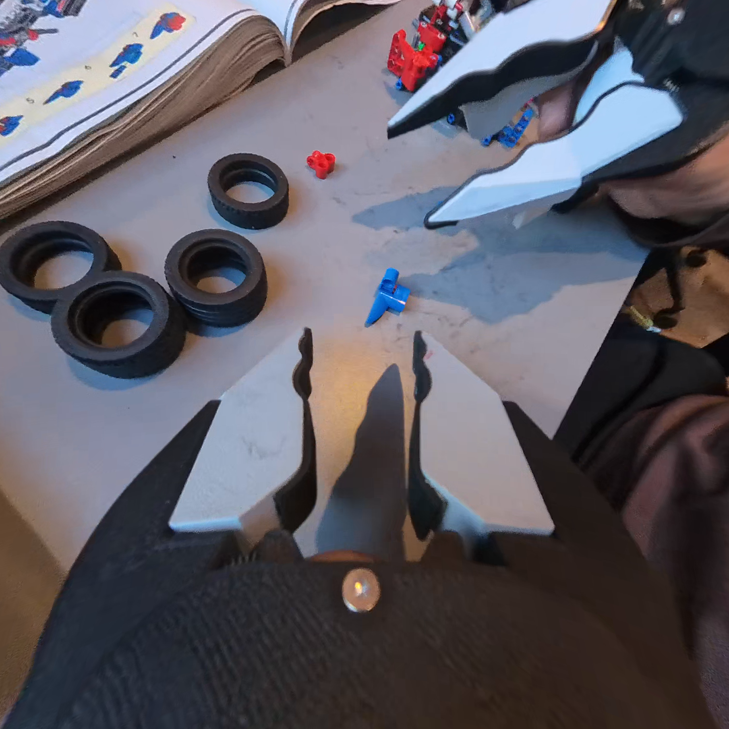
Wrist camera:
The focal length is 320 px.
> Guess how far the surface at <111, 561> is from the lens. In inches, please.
~2.2 in
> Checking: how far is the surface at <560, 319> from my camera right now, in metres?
~0.207 m
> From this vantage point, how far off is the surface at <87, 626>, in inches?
~1.9 in
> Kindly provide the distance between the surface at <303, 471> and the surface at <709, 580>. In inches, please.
~8.8 in
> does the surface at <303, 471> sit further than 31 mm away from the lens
yes
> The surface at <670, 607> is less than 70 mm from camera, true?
no
